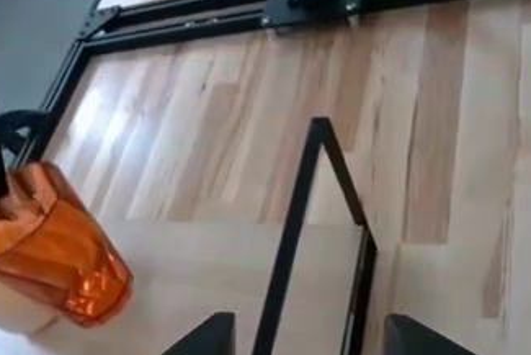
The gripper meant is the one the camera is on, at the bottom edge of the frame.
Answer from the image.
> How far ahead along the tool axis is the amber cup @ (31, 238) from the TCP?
22.8 centimeters.
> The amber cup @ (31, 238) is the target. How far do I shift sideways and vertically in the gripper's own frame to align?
Left 16.6 centimeters and down 5.6 centimeters.
